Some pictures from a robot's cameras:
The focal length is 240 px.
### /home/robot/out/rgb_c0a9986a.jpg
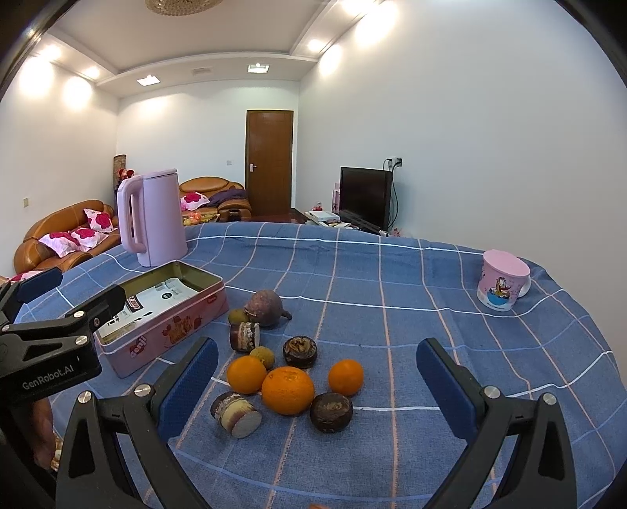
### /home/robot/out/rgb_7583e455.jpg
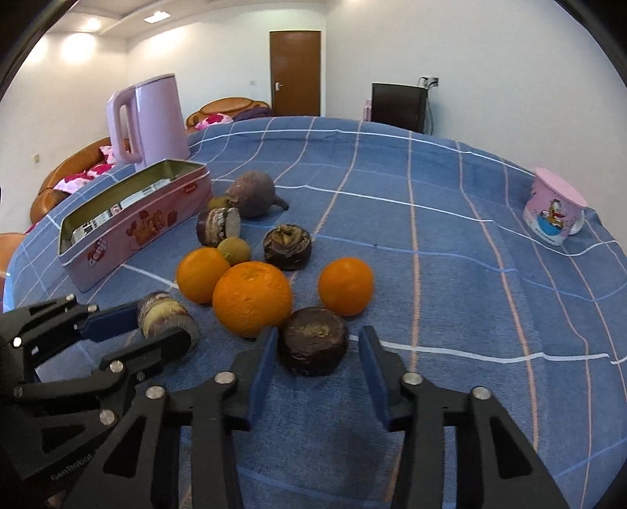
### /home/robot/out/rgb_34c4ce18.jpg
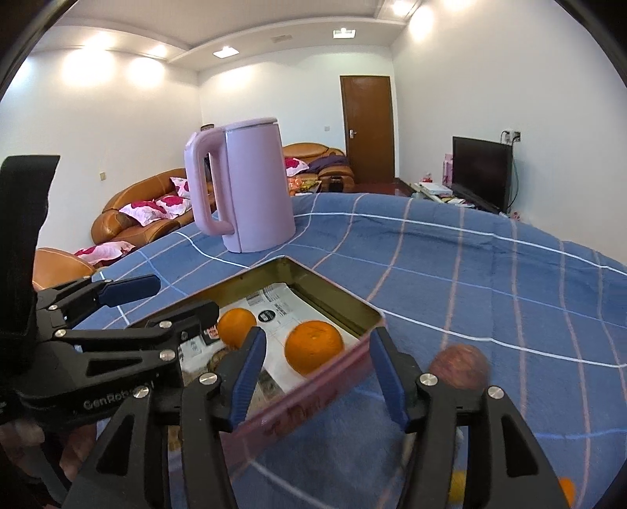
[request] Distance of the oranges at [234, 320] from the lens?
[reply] ~20.1 centimetres
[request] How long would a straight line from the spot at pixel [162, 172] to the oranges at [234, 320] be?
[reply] ~359.7 centimetres
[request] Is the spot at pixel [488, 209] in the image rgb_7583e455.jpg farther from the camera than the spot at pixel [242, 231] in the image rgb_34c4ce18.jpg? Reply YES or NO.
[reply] NO
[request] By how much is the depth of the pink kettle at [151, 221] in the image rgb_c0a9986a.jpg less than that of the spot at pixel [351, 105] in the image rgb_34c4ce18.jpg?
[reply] 293.5 centimetres
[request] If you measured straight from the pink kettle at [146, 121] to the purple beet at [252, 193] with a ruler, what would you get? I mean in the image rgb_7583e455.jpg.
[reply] ~36.7 centimetres
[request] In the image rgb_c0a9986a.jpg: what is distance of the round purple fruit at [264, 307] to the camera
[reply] ~28.6 centimetres
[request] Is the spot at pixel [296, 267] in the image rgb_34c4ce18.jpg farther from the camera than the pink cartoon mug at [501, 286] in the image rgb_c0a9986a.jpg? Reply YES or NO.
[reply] NO
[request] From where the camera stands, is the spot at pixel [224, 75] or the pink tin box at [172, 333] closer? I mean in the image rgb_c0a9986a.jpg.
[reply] the pink tin box at [172, 333]
